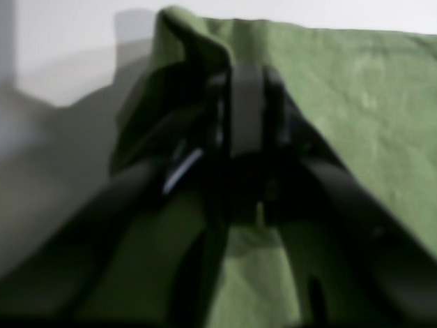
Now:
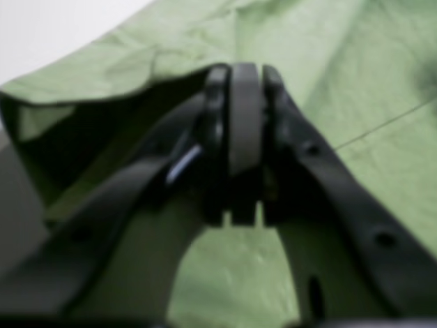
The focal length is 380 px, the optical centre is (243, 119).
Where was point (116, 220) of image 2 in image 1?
on the gripper
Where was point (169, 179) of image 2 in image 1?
on the gripper
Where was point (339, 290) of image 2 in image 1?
on the gripper
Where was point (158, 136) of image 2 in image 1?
on the gripper
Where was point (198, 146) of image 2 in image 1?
on the gripper
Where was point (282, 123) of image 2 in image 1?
on the gripper
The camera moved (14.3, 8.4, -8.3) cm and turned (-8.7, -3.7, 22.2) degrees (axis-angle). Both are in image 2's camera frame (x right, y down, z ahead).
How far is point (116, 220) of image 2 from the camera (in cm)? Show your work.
In image 1: it moves with the camera, so can't triangulate
Estimated depth ≈ 6.5 cm
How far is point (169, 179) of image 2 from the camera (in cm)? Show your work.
In image 1: it moves with the camera, so can't triangulate
Estimated depth ≈ 8.0 cm
